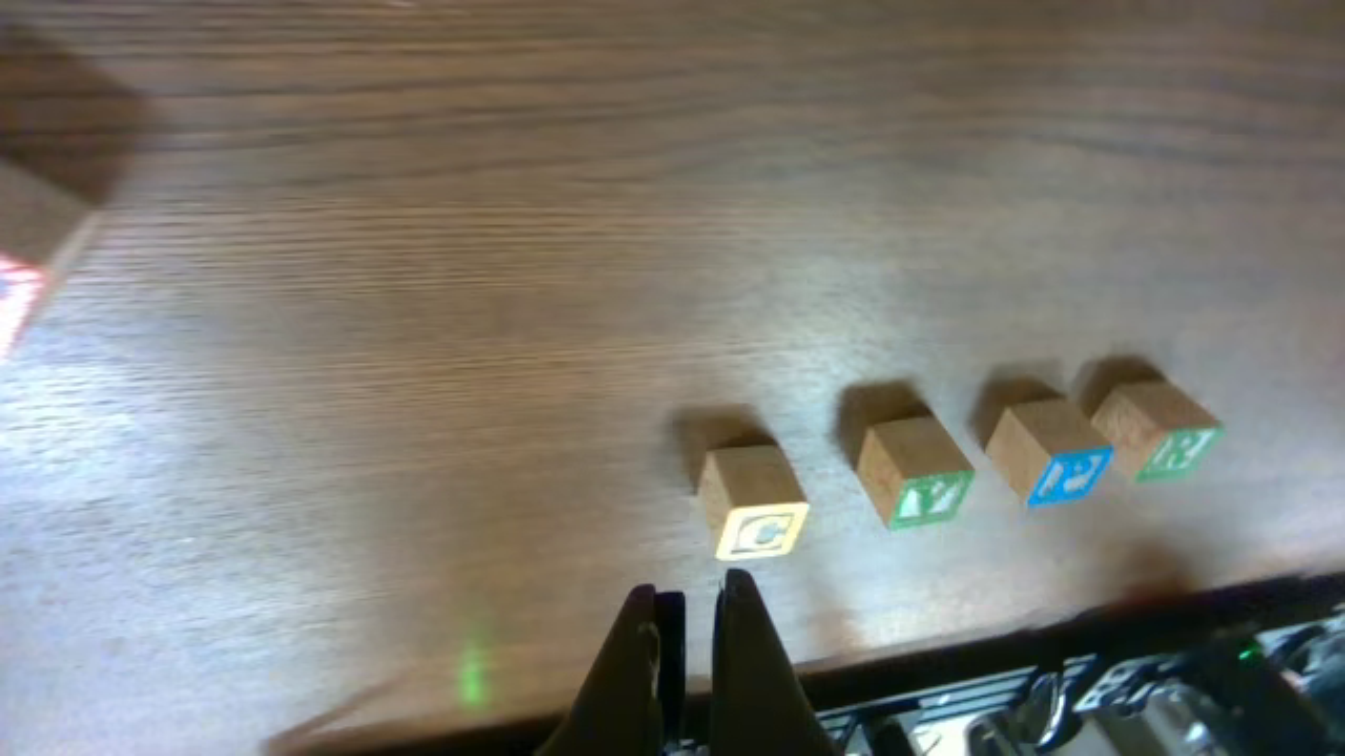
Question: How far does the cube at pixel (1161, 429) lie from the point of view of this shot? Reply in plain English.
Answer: 27.2 cm from the camera.

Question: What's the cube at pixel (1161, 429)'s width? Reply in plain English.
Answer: Looks like 4.5 cm.

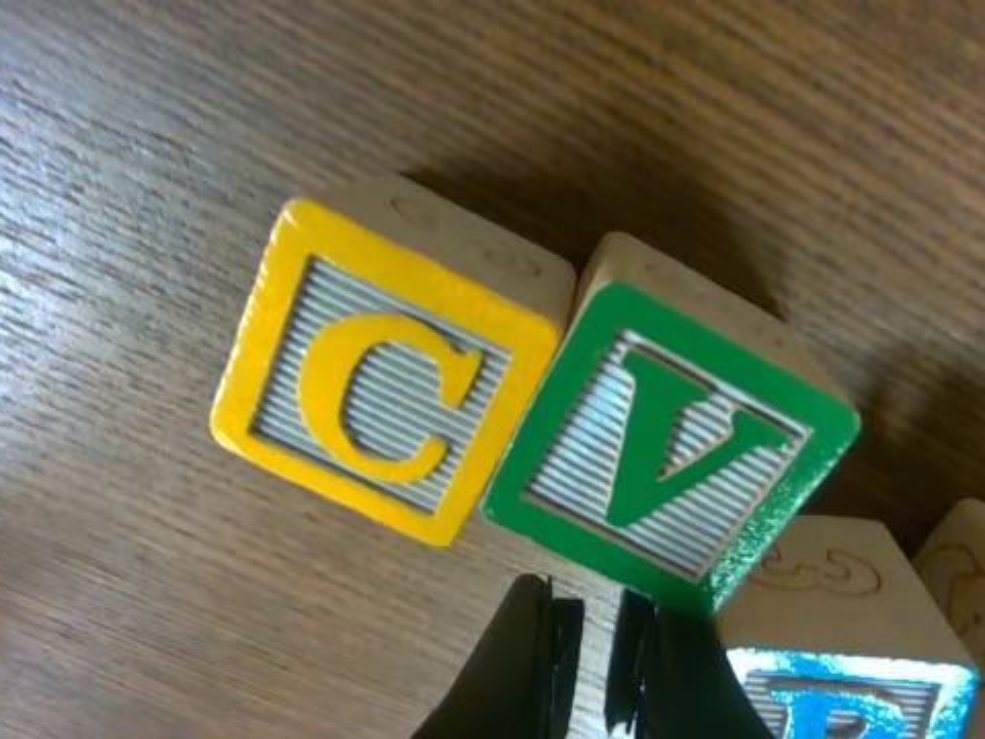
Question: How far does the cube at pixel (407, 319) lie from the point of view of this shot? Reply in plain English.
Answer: 6.7 cm from the camera.

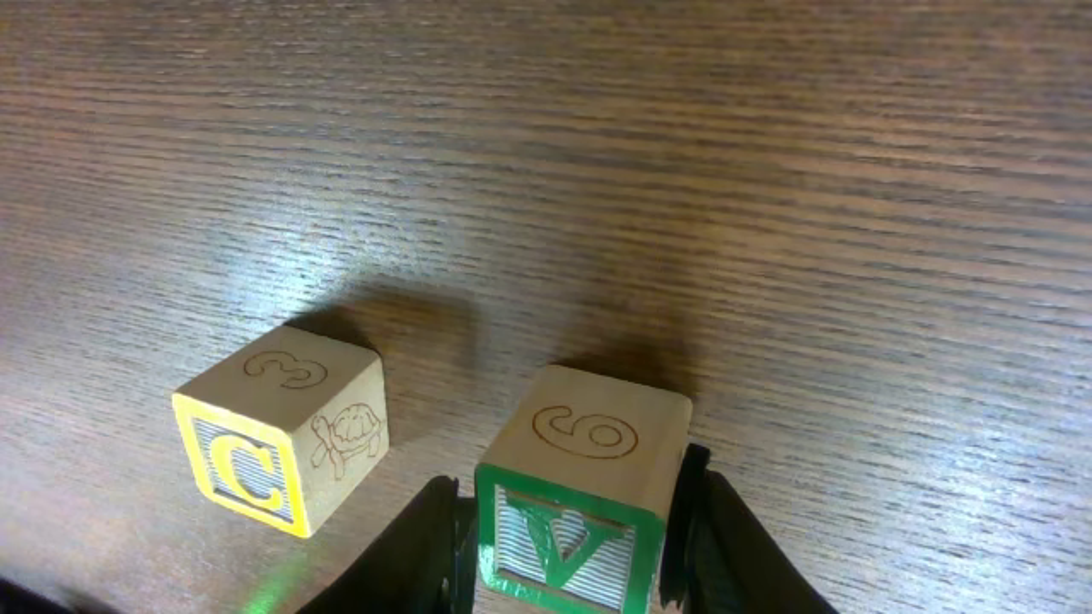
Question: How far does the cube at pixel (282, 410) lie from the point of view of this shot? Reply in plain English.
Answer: 10.6 cm from the camera.

